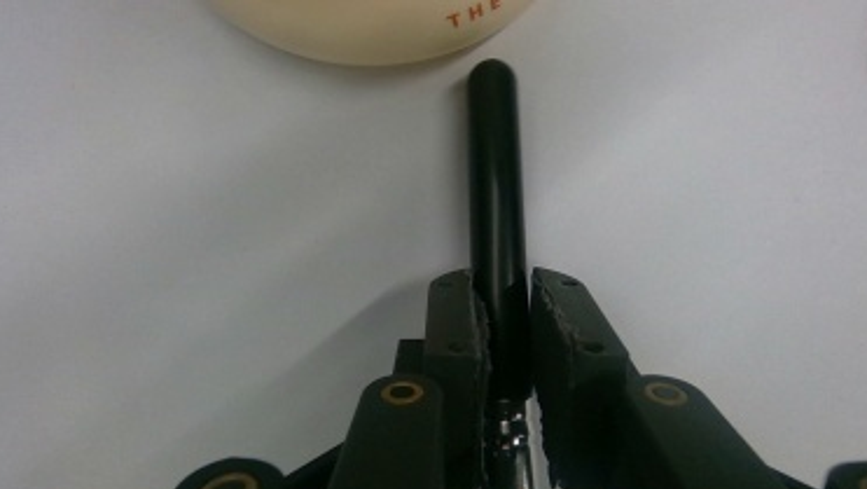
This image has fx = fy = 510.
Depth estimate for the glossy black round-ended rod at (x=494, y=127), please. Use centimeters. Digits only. 9.3
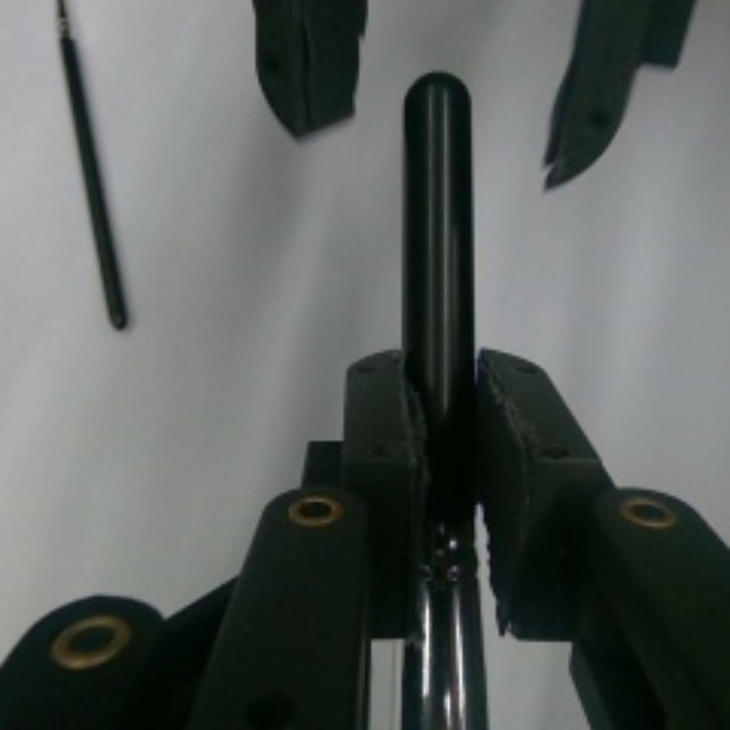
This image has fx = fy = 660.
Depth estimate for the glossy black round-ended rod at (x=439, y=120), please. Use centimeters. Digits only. 9.2
